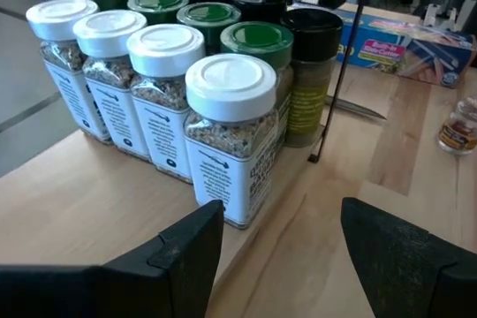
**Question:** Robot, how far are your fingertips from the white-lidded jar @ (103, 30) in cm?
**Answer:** 15.2 cm

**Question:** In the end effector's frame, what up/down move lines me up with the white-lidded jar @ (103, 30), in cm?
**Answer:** 7.1 cm up

